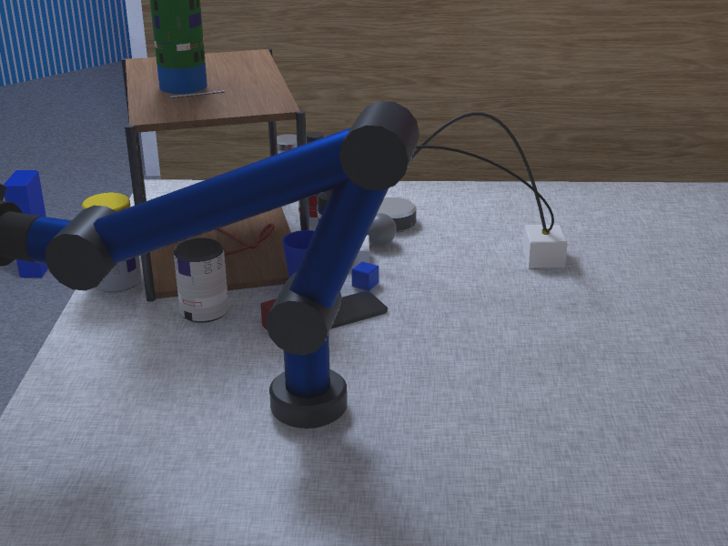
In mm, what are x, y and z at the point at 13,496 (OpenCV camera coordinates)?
(-410, 261, 1193)

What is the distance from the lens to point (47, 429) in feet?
4.291

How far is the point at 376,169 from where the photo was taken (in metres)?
1.123

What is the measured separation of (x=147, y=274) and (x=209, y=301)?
0.406 ft

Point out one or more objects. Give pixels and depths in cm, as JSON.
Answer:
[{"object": "ball", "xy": [382, 230], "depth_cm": 172.8}]

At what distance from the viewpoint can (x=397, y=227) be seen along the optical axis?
1801 mm

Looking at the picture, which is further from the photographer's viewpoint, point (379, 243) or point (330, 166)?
point (379, 243)

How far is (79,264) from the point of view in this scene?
1221 millimetres

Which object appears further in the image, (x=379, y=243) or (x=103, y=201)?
(x=379, y=243)

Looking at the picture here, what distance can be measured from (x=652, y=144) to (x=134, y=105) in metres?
1.152

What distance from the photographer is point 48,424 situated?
1317mm

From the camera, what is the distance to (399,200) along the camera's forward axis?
1.847m

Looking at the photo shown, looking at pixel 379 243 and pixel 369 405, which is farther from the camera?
pixel 379 243

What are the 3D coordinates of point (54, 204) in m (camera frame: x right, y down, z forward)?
(-1.104, -0.245, 3.635)

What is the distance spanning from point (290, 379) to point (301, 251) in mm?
292

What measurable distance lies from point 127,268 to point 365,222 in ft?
1.882

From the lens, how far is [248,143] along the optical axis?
221.1cm

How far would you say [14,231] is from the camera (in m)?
1.255
